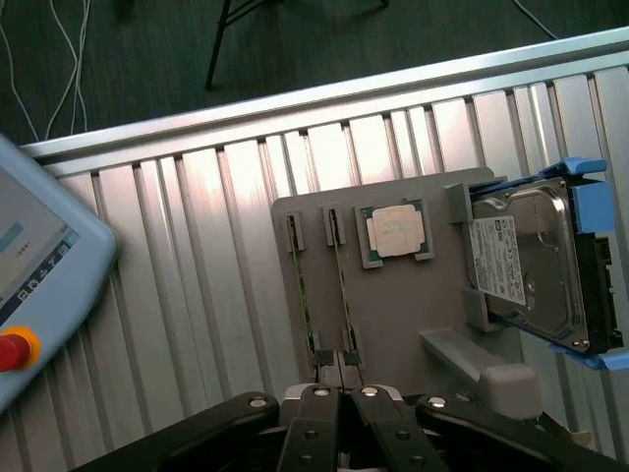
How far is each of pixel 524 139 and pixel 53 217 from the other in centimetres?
43.2

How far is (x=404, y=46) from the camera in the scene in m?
1.20

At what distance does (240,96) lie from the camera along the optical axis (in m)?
1.20

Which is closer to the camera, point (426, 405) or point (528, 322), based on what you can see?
point (426, 405)

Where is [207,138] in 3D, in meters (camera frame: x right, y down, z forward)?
(-0.099, -0.097, 0.364)

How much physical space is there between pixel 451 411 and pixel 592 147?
1.247 ft

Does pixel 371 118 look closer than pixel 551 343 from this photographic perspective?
No

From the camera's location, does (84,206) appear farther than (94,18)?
No

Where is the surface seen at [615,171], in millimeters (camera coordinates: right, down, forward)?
(289, -66, 366)

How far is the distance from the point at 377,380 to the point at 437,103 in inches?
10.40

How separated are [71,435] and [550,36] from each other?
153.5cm

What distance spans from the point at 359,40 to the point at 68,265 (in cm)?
113.9

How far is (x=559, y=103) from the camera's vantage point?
36.6cm

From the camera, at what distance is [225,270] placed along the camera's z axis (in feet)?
1.19

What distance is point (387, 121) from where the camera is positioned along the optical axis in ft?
1.21

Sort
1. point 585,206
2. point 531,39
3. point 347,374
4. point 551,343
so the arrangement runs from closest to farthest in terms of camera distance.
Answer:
point 347,374 < point 585,206 < point 551,343 < point 531,39

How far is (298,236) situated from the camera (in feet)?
1.09

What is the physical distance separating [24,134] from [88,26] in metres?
0.40

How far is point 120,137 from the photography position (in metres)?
0.36

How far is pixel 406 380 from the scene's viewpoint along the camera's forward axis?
0.35 meters

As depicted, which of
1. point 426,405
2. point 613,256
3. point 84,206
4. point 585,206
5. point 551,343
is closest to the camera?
point 426,405

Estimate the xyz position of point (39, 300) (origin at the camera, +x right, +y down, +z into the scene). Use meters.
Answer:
(-0.234, 0.051, 0.327)

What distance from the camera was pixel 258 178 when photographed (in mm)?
363
